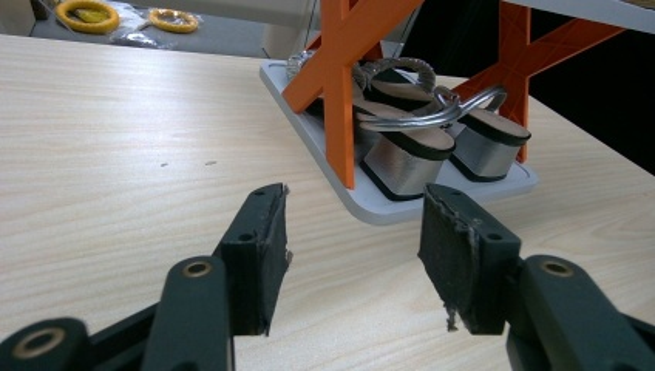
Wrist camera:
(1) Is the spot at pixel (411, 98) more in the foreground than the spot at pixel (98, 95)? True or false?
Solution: False.
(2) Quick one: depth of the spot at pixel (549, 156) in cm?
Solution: About 44.1cm.
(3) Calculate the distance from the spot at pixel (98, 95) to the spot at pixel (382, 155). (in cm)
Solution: About 24.4cm.
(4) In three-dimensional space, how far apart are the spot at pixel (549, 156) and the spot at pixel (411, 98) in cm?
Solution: About 21.5cm.
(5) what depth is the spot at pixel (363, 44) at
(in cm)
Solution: About 22.4cm.
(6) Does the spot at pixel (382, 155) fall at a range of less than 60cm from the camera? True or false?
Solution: True.
